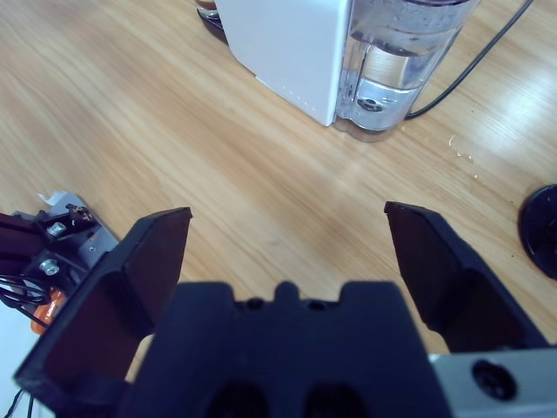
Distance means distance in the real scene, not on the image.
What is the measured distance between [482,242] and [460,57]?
0.25m

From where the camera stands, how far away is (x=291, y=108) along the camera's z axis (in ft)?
1.10

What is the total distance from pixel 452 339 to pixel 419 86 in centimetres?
24.3

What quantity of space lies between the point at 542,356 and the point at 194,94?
404 mm

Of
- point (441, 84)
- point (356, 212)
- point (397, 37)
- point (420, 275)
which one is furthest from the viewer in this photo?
point (441, 84)

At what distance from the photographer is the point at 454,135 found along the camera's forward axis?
30.6 cm

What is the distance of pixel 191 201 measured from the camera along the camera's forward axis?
0.31 meters

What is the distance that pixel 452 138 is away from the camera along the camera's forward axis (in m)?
0.31

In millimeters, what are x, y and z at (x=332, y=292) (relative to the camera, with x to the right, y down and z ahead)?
(49, 75, 273)

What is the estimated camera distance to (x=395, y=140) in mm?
311

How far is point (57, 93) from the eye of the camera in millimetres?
374

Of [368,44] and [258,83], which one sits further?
[258,83]

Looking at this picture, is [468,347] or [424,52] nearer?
[468,347]

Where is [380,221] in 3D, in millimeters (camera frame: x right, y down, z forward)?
(106, 0, 288)

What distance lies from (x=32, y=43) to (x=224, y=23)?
37.6cm

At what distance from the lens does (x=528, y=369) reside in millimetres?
44

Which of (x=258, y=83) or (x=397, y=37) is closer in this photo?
(x=397, y=37)

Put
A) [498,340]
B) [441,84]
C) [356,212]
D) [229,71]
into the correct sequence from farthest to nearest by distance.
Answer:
[229,71], [441,84], [356,212], [498,340]

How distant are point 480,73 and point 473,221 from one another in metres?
0.20

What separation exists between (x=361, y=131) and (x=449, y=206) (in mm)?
129

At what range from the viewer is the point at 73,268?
0.937 ft

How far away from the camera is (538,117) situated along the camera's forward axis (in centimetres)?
30.3

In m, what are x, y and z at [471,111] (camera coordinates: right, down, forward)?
(0.227, -0.135, 0.313)
